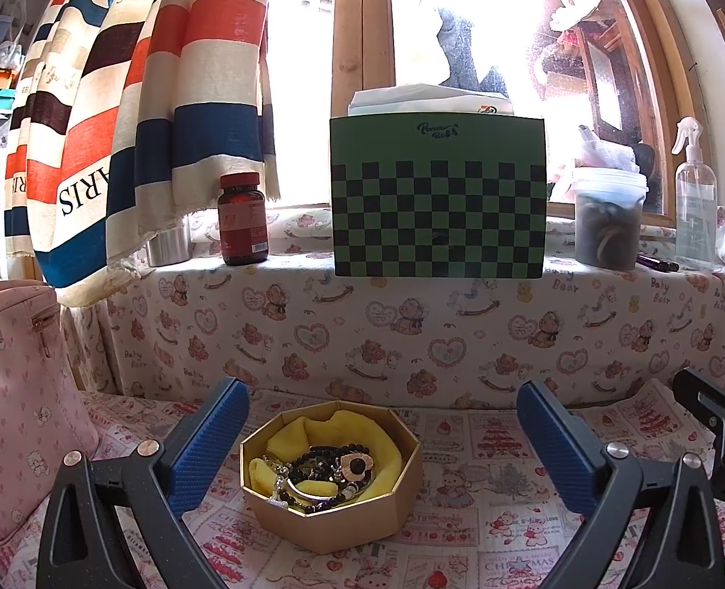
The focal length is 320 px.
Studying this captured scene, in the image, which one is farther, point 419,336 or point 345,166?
point 419,336

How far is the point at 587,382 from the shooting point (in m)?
0.268

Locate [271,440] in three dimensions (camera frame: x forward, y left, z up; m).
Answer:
(0.223, 0.072, -0.114)

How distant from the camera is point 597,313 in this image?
0.817ft

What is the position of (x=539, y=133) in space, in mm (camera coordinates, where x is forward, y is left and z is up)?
(197, -137, 126)

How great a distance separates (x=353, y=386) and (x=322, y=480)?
5.09 inches

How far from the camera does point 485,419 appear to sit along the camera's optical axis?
0.280 m

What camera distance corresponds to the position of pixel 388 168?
23.0 cm

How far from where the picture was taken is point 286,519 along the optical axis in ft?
0.473

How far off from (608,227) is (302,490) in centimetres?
35.5

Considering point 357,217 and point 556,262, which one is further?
point 556,262

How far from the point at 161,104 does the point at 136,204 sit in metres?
0.105

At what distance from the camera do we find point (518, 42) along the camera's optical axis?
2.146 feet

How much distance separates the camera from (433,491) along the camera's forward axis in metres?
0.197

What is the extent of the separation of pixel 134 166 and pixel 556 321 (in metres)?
0.440

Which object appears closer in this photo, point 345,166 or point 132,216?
point 345,166

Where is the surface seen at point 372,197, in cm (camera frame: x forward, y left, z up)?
(24.0, -0.7, 7.6)

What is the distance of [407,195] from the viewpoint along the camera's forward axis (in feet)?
0.768

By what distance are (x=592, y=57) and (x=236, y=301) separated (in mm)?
1292

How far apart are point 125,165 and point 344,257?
255 millimetres

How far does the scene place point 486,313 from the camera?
0.272 metres

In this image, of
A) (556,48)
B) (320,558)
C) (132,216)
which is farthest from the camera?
(556,48)

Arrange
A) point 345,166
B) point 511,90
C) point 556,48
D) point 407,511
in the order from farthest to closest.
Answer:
point 556,48, point 511,90, point 345,166, point 407,511
